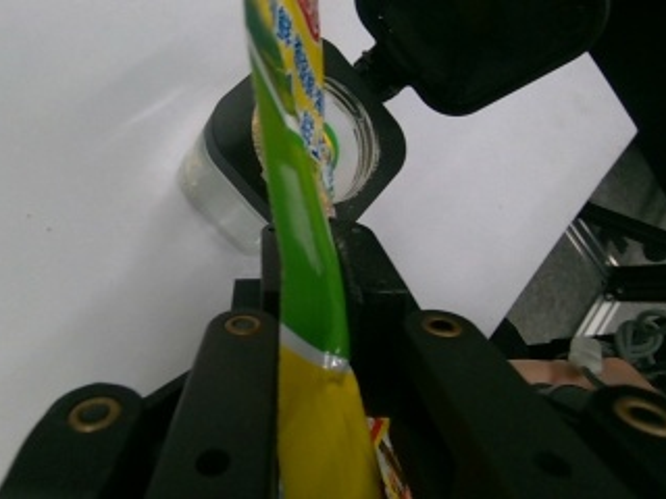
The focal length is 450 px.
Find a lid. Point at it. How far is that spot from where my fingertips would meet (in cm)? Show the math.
Where the fingertips would meet: at (308, 257), depth ≈ 11.2 cm
Lid: at (465, 48), depth ≈ 17.2 cm
Ahead = object depth - fingertip depth = 17.2 - 11.2 = 6.0 cm
Right of the fingertips ≈ 6.5 cm
Down from the fingertips ≈ -7.9 cm
Distance = √(ahead² + right² + down²) = √(6.0² + 6.5² + (-7.9)²) = 11.9 cm
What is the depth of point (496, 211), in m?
0.32
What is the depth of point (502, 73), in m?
0.17
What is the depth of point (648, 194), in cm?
131.6
